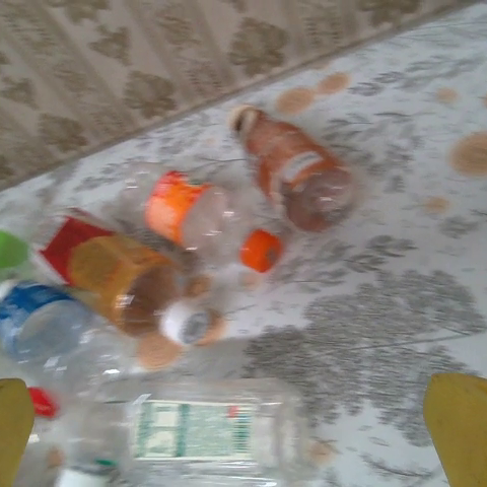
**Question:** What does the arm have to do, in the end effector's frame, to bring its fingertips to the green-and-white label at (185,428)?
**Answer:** Left 21 mm, down 109 mm, forward 81 mm.

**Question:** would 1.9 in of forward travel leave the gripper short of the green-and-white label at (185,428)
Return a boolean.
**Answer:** True

